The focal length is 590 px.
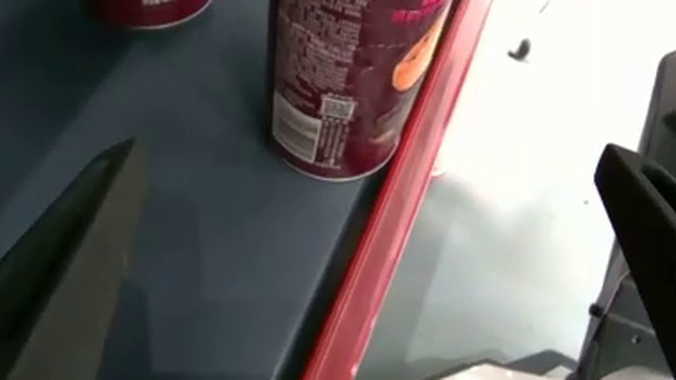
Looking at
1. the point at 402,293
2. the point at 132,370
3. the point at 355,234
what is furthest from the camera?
the point at 402,293

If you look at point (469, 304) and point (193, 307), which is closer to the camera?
point (193, 307)

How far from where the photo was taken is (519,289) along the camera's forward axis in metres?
1.306

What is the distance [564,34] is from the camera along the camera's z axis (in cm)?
172.6

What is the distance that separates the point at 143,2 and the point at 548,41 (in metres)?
1.624

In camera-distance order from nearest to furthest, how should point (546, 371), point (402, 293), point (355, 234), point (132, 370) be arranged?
1. point (132, 370)
2. point (355, 234)
3. point (546, 371)
4. point (402, 293)

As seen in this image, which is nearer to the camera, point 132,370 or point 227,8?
point 132,370

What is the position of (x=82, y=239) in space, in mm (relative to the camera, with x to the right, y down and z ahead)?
(-40, 8, 91)

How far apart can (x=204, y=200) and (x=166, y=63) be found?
7.8cm

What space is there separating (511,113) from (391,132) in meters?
1.371

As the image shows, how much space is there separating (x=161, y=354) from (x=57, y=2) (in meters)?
0.189

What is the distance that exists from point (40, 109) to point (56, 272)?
0.676 feet

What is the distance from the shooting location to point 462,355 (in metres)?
1.207

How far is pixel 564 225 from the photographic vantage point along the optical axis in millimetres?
1409

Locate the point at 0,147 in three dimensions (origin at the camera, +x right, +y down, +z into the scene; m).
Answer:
(-0.147, -0.018, 0.251)

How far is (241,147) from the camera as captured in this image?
271 millimetres

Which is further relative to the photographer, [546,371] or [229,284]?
[546,371]

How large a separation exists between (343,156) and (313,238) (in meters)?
0.038

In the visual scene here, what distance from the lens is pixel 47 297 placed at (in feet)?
0.266

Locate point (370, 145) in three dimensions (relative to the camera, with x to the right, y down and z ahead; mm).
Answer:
(13, -19, 250)

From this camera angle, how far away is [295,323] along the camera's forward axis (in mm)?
238

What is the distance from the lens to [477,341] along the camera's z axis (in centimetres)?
123.0

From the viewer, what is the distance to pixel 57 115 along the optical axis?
0.263m
